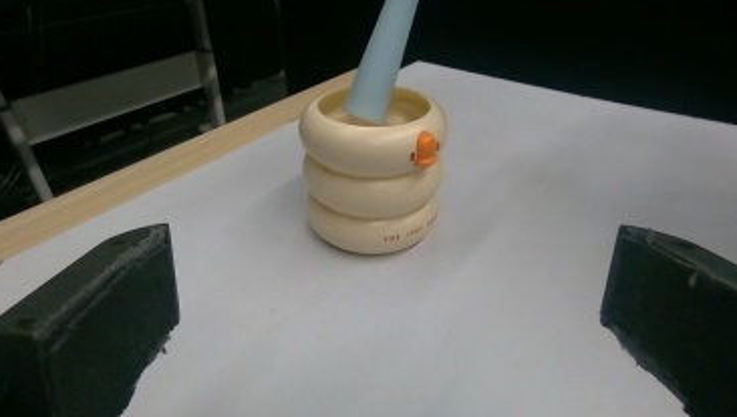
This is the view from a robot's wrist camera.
Q: Distance from the cup at 373,172 to the handle at 381,55?
A. 2.0 inches
B. 9.2 inches
C. 5.5 inches
D. 3.3 inches
A: D. 3.3 inches
Q: Out of the surface at 216,373 and the handle at 381,55, which one is the farther away?
A. the surface at 216,373
B. the handle at 381,55
A: B. the handle at 381,55
Q: depth check: the surface at 689,57 beyond the cup at 373,172?
A. No
B. Yes
A: B. Yes
Q: What distance is the surface at 631,83 from the camera at?
A. 56.3 inches
B. 26.1 inches
C. 12.1 inches
A: B. 26.1 inches
Q: What is the depth value of the surface at 248,341?
A. 10.2 inches
B. 19.9 inches
A: A. 10.2 inches
Q: How far from the surface at 536,405 is the surface at 87,140?
A. 120.0 inches
B. 236.5 inches
C. 85.5 inches
D. 168.5 inches
A: C. 85.5 inches
Q: Depth-wise, which is further back, the surface at 87,140 or the surface at 222,335?
A. the surface at 222,335
B. the surface at 87,140
A: B. the surface at 87,140
Q: What is the Euclidean distance between the surface at 216,373 and the surface at 248,341?
A. 1.5 inches
B. 1.0 inches
C. 2.9 inches
D. 2.1 inches
A: B. 1.0 inches
